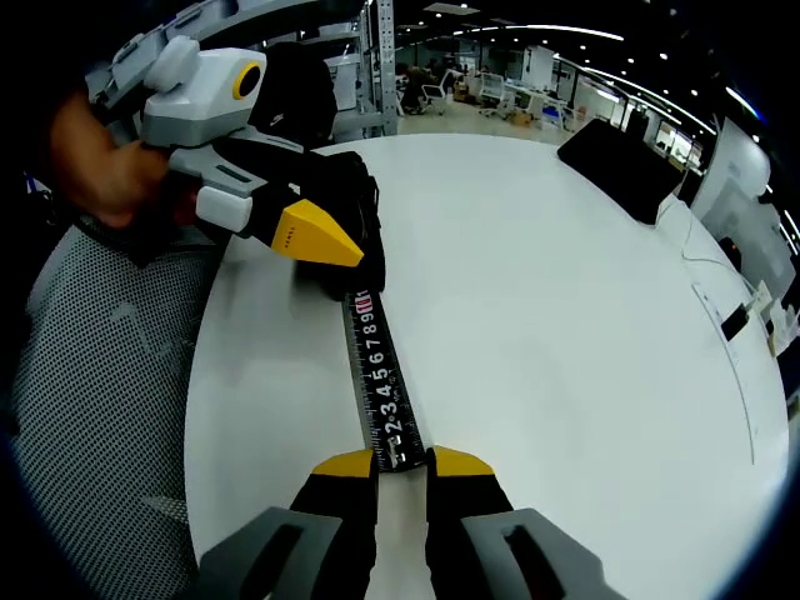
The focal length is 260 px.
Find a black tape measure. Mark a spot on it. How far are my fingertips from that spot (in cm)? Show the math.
Where the fingertips would meet: pixel (410, 436), depth: about 12.5 cm
Black tape measure: pixel (379, 384), depth: about 13.1 cm
Forward = object depth - fingertip depth = 13.1 - 12.5 = 0.6 cm
Right of the fingertips: about -1.6 cm
Down from the fingertips: about -2.7 cm
Total distance = sqrt(forward^2 + right^2 + down^2) = sqrt(0.6^2 + (-1.6)^2 + (-2.7)^2) = 3.2 cm
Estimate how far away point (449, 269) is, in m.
0.19
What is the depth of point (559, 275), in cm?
18.1
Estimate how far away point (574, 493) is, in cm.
9.8
